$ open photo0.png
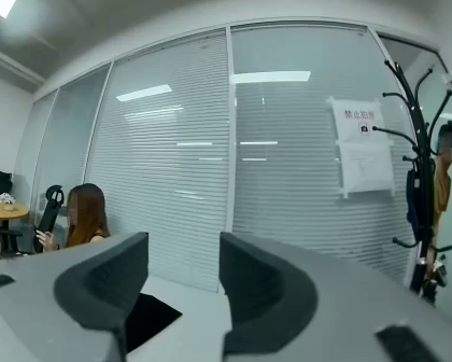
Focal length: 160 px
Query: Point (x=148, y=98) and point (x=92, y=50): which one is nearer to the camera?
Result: Point (x=148, y=98), I think.
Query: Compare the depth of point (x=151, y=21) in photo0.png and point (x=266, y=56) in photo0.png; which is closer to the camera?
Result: Point (x=266, y=56) in photo0.png is closer to the camera.
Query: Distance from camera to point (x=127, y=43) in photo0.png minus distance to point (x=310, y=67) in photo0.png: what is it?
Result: It's 18.3 centimetres farther away.
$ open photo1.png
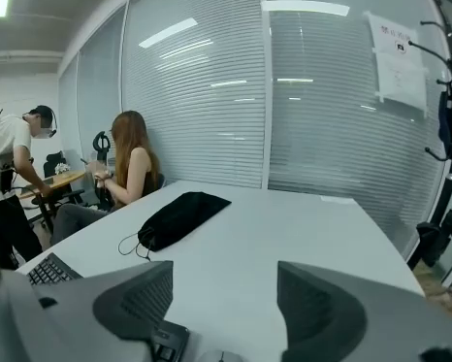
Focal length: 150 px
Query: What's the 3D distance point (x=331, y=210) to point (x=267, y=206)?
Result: Approximately 25.5 centimetres.
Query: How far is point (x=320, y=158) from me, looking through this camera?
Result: 60.8 centimetres or so.
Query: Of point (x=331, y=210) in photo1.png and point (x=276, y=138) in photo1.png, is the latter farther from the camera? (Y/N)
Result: Y.
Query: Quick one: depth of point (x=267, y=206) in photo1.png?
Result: It's roughly 55.0 centimetres from the lens.
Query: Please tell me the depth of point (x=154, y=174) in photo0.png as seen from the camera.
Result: It's roughly 81.9 centimetres from the lens.
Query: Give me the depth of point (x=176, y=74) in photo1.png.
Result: The camera is 70.8 centimetres from point (x=176, y=74) in photo1.png.
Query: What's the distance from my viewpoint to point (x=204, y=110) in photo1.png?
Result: Its depth is about 72.7 centimetres.
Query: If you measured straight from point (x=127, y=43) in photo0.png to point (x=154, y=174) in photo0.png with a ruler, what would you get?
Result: Around 125.1 centimetres, point to point.
